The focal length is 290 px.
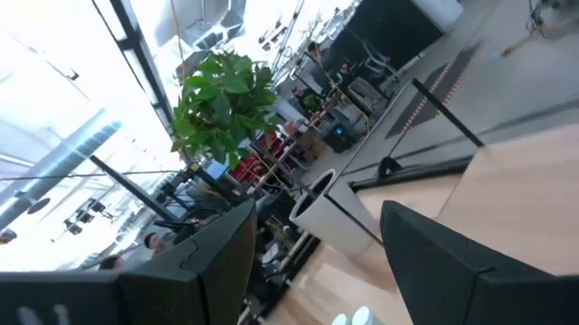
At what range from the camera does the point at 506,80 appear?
2.380 m

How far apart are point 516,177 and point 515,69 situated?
2.769 m

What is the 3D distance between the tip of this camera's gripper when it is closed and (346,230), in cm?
45.1

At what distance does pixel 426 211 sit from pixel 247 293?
0.517m

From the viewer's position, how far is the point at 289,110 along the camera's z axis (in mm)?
4542

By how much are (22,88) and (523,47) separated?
14.305 ft

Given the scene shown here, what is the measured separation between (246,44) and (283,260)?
159.43 inches

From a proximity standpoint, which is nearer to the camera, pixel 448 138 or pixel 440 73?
pixel 448 138

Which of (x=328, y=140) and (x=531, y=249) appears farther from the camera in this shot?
(x=328, y=140)

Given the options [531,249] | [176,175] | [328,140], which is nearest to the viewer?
[531,249]

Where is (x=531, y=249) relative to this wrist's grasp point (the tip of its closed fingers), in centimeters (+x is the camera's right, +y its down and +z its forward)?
(18.1, 5.0, 12.4)

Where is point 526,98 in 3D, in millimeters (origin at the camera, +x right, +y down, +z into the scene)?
(1594, -444, 1977)

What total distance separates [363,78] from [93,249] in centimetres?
452.7

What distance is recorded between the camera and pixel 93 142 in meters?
3.315

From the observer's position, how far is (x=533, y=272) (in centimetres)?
5.9

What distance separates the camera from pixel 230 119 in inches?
19.33

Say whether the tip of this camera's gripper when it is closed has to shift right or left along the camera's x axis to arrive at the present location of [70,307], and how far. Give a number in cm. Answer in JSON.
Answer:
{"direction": "left", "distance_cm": 3.9}

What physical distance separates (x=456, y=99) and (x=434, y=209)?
9.690 feet

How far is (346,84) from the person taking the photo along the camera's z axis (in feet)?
14.458

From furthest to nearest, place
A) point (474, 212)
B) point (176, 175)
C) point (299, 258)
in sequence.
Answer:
point (176, 175) → point (299, 258) → point (474, 212)

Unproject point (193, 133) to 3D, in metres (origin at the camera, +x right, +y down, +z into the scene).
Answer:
(-0.173, -0.054, 0.510)

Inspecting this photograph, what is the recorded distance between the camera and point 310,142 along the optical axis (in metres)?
4.778

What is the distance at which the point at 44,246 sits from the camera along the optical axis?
12.130ft

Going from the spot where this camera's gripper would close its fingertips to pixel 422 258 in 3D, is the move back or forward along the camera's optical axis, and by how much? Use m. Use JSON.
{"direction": "back", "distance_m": 0.032}

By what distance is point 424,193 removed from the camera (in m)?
0.523

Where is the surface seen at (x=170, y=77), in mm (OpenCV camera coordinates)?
(-1484, -1057, 3553)
